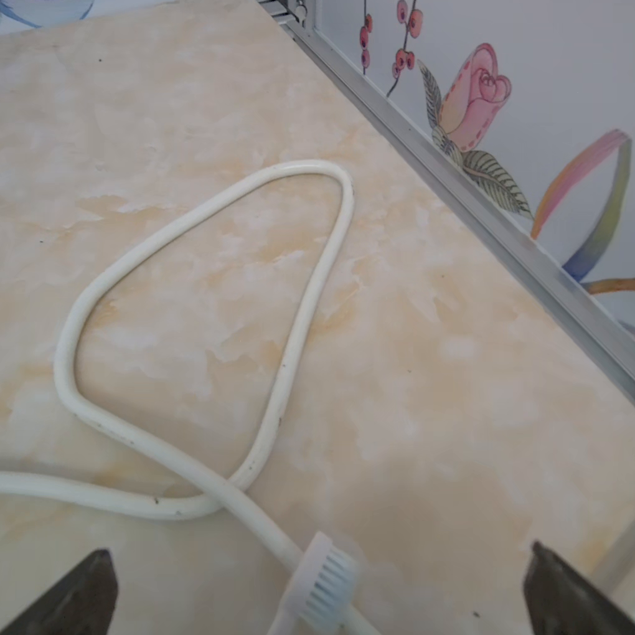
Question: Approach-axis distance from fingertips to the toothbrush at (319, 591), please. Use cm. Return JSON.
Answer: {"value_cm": 1.9}

